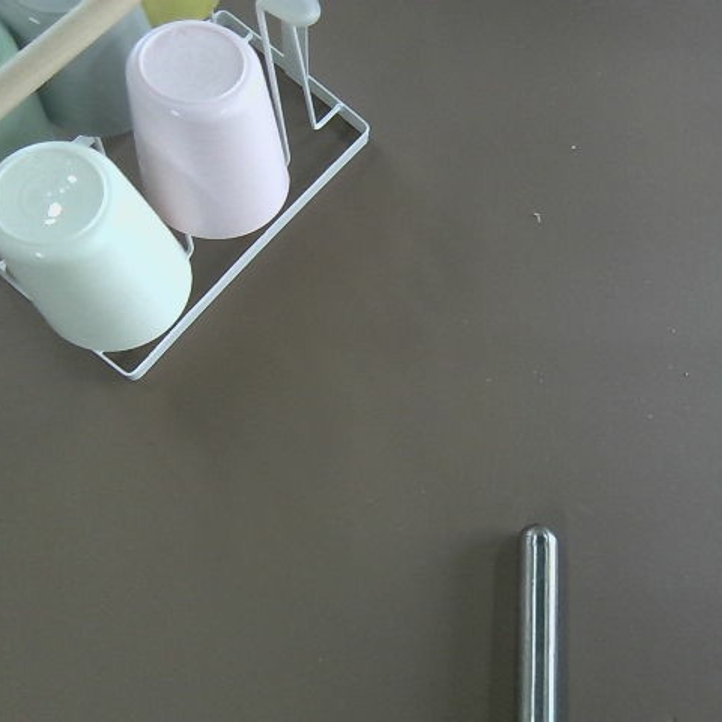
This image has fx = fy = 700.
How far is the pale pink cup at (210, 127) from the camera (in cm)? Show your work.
Real span: about 6.4 cm
Endpoints: (135, 142), (274, 115)
Span in pixels = sqrt((274 - 135)^2 + (142 - 115)^2) = 142 px
Distance from the camera = focal length * real span / span in pixels = 700 * 6.4 / 142 = 31.5 cm
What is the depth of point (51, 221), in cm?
27.6
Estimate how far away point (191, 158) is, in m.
0.317
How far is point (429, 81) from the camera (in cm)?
50.3
